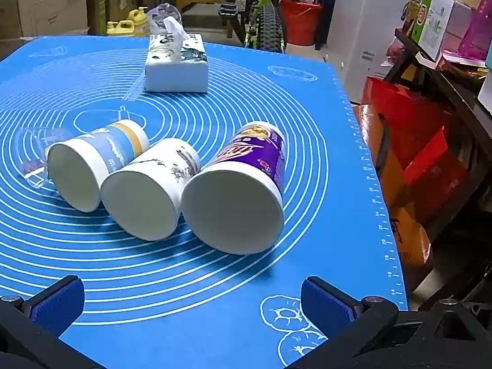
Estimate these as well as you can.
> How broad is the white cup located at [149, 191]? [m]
0.061 m
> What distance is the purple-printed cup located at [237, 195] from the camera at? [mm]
250 mm
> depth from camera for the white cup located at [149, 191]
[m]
0.260 m
